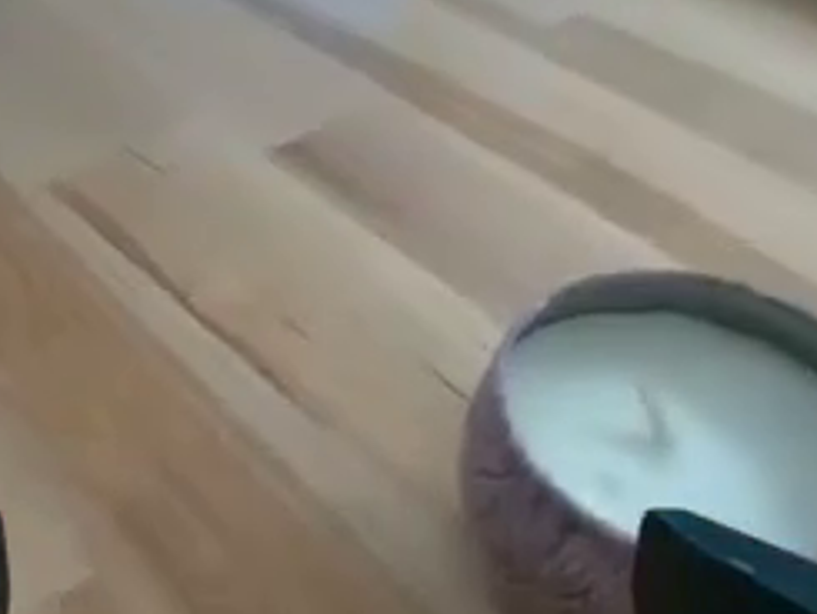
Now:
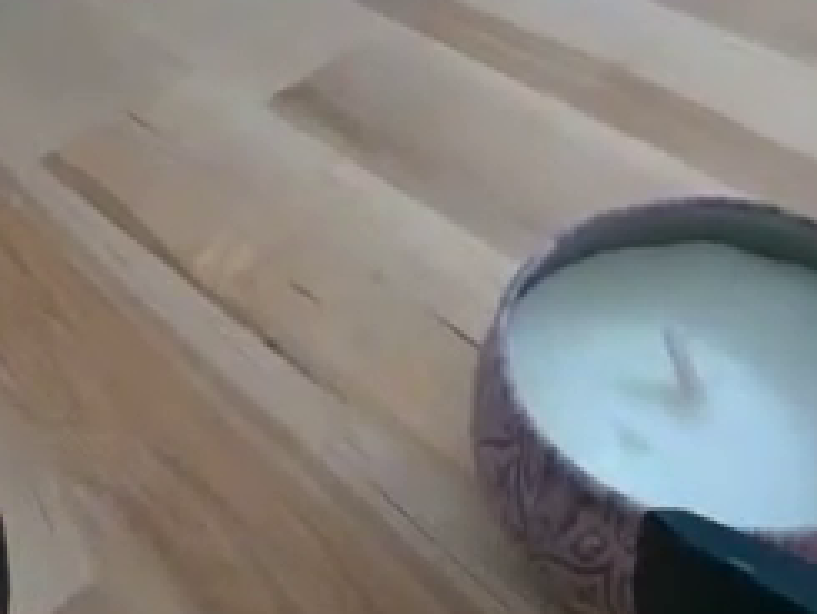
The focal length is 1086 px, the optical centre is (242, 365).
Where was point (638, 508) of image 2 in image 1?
[622, 533]
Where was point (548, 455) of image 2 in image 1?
[539, 486]
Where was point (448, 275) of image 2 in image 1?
[432, 325]
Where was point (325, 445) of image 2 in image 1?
[313, 472]
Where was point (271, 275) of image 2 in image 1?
[267, 312]
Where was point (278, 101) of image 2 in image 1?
[277, 154]
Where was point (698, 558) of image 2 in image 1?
on the gripper
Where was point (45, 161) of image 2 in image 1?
[51, 186]
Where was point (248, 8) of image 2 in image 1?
[252, 65]
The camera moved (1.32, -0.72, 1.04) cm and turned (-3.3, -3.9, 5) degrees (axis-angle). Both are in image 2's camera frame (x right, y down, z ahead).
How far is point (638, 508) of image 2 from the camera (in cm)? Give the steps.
Same point in image 1: (622, 533)
Lens distortion: small
With the camera's turn undone = (622, 533) rotated by (3.3, 3.9, -5) degrees = (715, 436)
Shift in x = 715 − 638 = 77 px
Pixels from centre = 715 − 242 = 473 px
Depth = (focal length × move right − pixels from centre × move ahead) / shift = (1086 × 1.32 − 473 × 1.04) / 77 = (1433.52 − 491.92) / 77 = 941.6 / 77 = 12.2 cm
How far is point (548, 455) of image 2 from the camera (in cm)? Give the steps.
Same point in image 1: (539, 486)
Lens distortion: small
With the camera's turn undone = (539, 486) rotated by (3.3, 3.9, -5) degrees = (626, 395)
Shift in x = 626 − 548 = 78 px
Pixels from centre = 626 − 242 = 384 px
Depth = (focal length × move right − pixels from centre × move ahead) / shift = (1086 × 1.32 − 384 × 1.04) / 78 = (1433.52 − 399.36) / 78 = 1034.16 / 78 = 13.3 cm
